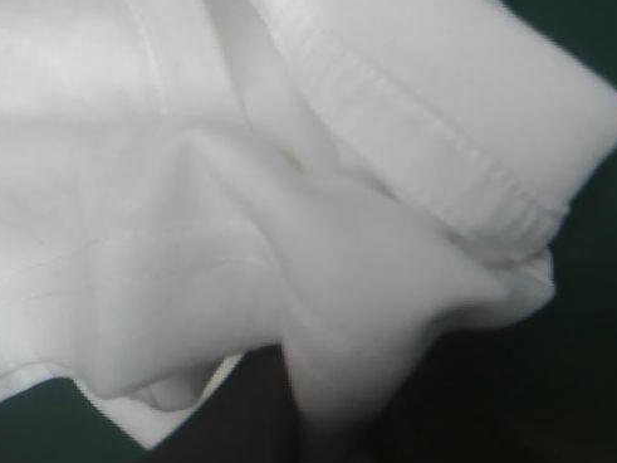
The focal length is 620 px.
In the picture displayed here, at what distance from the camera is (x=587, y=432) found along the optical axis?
10.0 cm

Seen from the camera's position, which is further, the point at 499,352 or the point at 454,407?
the point at 499,352

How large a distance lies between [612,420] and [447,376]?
0.029m

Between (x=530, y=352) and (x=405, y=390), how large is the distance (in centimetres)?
2.9

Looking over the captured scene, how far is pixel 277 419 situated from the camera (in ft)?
0.261

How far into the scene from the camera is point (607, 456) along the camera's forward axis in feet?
0.324

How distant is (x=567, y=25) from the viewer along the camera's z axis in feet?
0.282

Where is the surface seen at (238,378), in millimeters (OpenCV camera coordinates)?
(-10, 20, 90)

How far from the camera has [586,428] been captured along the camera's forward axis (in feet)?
0.329

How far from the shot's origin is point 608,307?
93 millimetres

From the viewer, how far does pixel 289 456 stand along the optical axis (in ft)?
0.247

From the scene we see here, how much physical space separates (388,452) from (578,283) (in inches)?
1.57

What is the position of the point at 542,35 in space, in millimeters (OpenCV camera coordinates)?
(35, -29, 89)

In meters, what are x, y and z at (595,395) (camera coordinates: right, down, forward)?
(0.044, 0.025, 0.098)

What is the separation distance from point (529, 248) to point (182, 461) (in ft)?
0.188

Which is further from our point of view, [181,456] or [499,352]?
[499,352]

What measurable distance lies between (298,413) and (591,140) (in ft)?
0.183

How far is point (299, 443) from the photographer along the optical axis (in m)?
0.087

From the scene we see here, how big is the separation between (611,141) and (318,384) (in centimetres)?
5.5

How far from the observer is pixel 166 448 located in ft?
0.241
